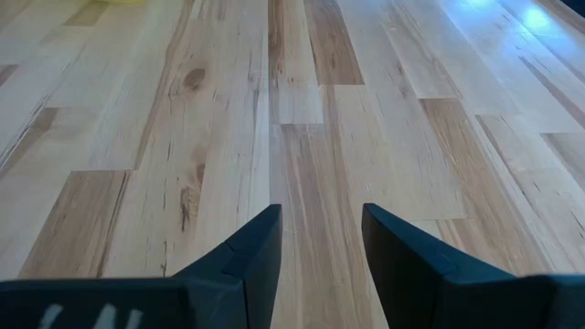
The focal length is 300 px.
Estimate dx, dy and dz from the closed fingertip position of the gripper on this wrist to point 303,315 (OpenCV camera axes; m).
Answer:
(-0.007, 0.055, 0.036)

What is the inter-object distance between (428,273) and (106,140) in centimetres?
22.0

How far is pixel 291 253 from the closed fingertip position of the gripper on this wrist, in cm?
6.5

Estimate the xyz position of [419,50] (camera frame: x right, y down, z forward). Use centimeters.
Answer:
(12.9, -12.1, 31.0)

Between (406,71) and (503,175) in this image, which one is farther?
(406,71)

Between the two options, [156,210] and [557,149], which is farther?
[557,149]

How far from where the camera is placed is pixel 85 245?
16.0 cm

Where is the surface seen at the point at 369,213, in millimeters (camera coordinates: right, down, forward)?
(24, 15, 98)

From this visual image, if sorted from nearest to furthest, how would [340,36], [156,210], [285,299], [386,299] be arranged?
[386,299] → [285,299] → [156,210] → [340,36]

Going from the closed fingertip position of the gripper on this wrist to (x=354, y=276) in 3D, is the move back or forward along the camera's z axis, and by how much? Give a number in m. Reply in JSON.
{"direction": "forward", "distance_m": 0.050}

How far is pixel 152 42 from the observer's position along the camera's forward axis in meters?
0.29

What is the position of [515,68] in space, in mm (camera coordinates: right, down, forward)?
(224, -100, 301)

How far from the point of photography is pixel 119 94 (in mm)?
237

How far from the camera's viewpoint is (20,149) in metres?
0.20

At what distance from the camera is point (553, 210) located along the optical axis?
0.20 metres

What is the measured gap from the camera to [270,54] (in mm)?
288

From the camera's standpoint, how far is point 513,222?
0.614 ft

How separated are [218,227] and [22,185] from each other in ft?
0.41

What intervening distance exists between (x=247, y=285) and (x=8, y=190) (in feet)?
0.67

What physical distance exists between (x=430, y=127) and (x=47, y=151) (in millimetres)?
278

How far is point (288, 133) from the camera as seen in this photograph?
22.2 cm

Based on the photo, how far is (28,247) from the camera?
157 millimetres

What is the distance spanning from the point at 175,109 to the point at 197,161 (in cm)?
5.9

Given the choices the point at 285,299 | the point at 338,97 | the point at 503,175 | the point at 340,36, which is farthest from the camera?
the point at 340,36

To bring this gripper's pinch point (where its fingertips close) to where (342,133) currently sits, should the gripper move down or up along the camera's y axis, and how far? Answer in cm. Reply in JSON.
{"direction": "up", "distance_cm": 4.3}

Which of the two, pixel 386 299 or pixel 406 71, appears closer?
pixel 386 299

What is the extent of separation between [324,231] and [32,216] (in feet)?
0.55
